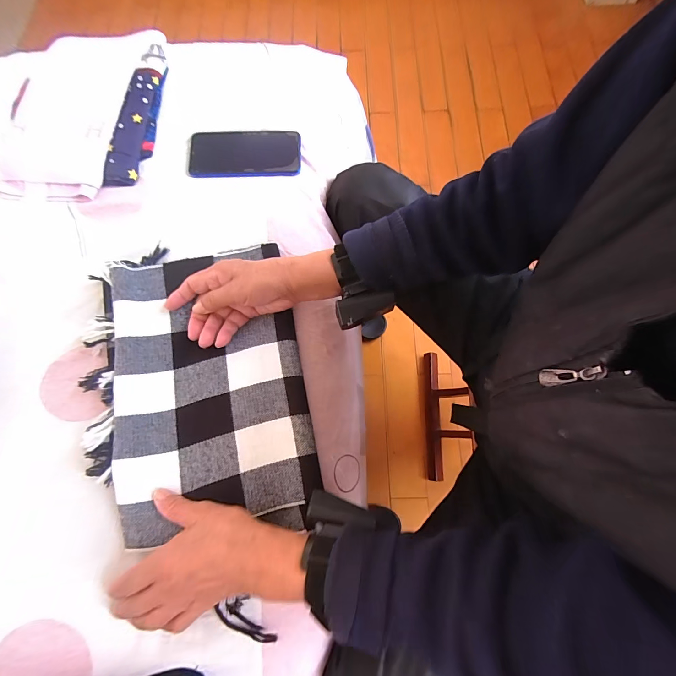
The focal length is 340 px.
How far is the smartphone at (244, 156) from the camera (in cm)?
51.1
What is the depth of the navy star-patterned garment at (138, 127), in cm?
51.6
